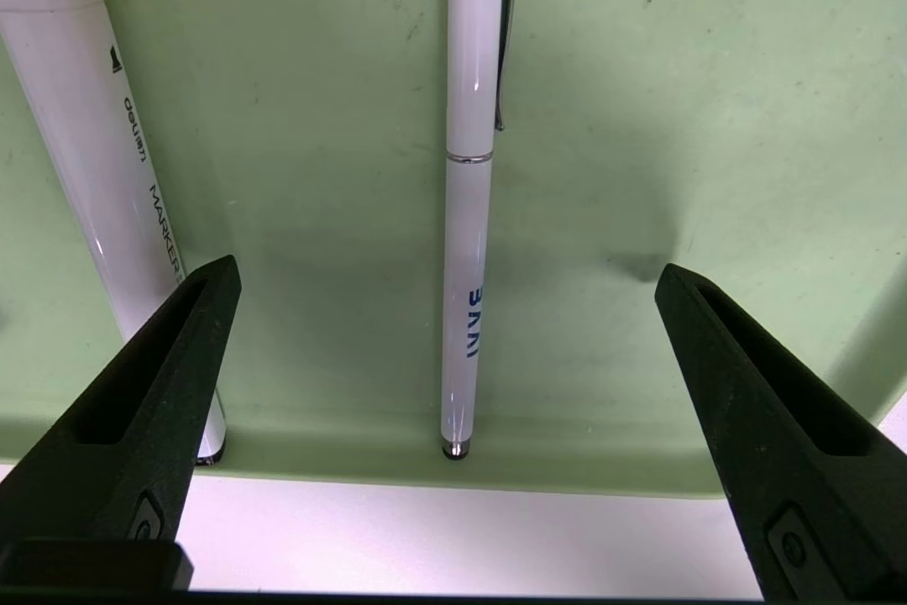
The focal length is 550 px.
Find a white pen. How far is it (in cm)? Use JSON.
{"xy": [57, 34], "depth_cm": 8.9}
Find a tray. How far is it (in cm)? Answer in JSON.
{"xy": [715, 145], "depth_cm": 10.9}
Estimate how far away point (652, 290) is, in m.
0.131
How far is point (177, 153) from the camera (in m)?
0.115
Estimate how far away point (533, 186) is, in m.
0.116
